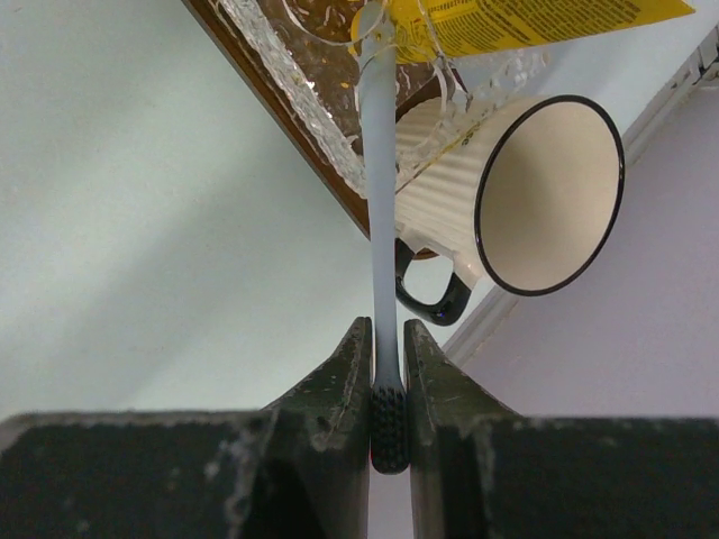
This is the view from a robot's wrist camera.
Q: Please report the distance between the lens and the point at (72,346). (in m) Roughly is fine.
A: 0.25
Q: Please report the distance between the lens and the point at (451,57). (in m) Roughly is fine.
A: 0.18
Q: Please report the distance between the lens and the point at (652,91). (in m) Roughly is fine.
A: 0.38
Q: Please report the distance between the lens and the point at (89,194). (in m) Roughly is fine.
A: 0.24
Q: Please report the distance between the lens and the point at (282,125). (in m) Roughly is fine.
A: 0.25
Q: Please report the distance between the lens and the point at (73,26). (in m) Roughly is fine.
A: 0.21
